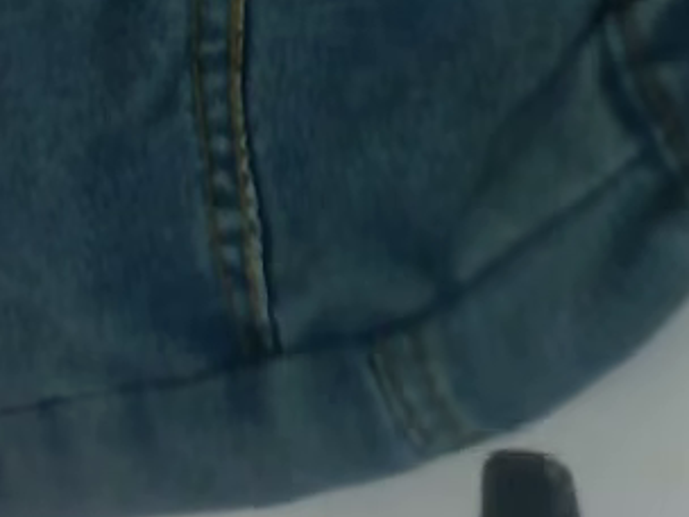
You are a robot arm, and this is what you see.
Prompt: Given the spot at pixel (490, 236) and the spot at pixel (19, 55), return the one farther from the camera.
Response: spot at pixel (19, 55)

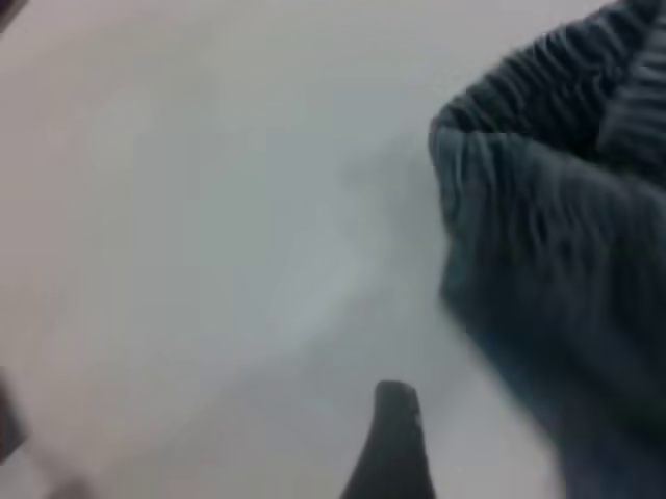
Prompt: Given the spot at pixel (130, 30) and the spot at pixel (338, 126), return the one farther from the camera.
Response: spot at pixel (130, 30)

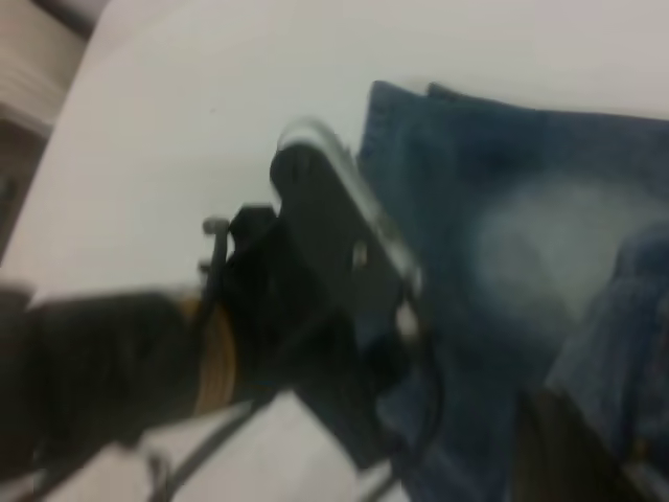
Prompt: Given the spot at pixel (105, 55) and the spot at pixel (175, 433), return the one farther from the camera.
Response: spot at pixel (105, 55)

